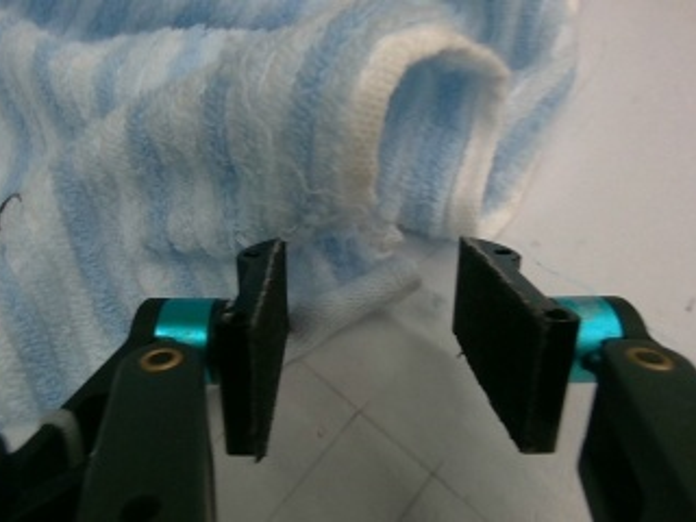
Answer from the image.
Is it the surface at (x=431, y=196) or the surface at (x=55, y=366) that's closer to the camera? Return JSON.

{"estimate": "surface at (x=55, y=366)"}

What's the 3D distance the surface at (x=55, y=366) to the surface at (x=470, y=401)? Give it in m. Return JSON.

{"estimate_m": 0.087}

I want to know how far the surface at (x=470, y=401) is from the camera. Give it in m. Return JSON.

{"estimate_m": 0.107}

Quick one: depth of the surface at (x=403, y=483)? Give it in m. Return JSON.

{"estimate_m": 0.099}

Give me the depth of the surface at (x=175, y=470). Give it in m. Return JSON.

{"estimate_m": 0.047}

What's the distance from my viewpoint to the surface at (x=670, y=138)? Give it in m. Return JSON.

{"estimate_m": 0.147}

